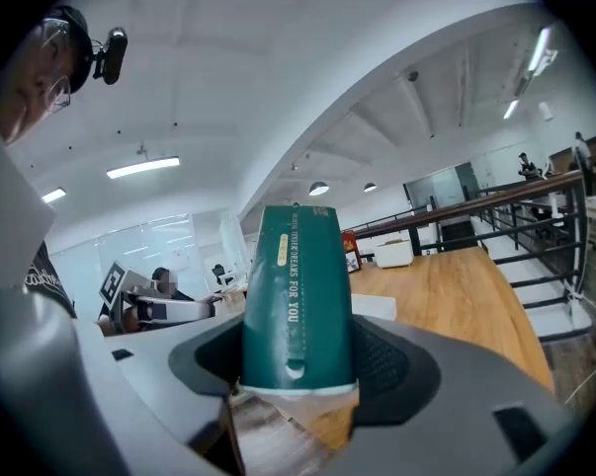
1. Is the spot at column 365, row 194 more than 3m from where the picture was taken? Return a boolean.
True
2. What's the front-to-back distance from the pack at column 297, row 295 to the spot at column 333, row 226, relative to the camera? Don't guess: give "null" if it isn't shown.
Approximately 0.03m.
